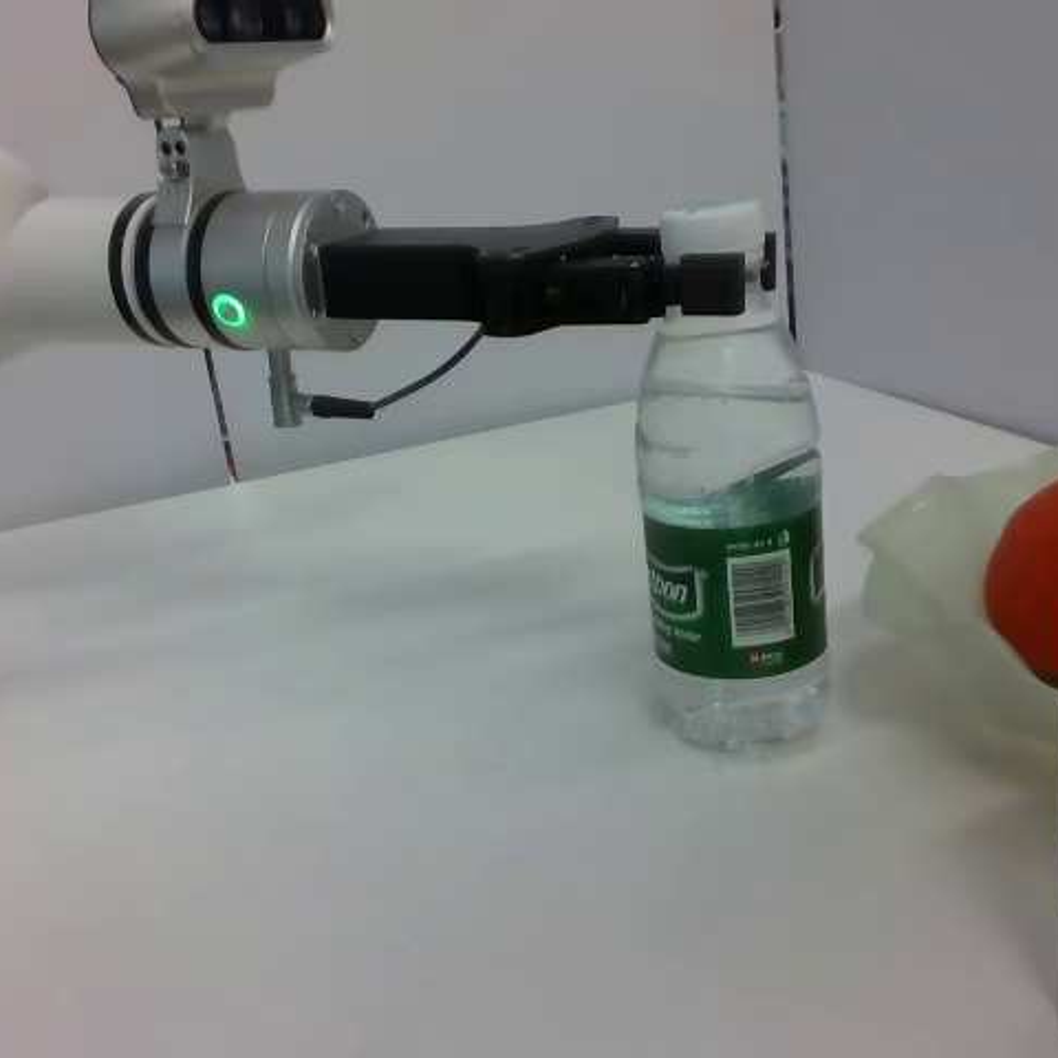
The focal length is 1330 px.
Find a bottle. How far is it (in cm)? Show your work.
Position in the image: (730, 428)
Opposite edges: (713, 207), (747, 748)
Apparent span = sqrt((747 - 713)^2 + (748 - 207)^2) = 542 px
Real span ≈ 18.3 cm
Distance = focal length * real span / apparent span = 1330 * 18.3 / 542 = 44.9 cm
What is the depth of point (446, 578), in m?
0.652
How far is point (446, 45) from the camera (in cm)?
82.1
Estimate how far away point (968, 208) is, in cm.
74.1
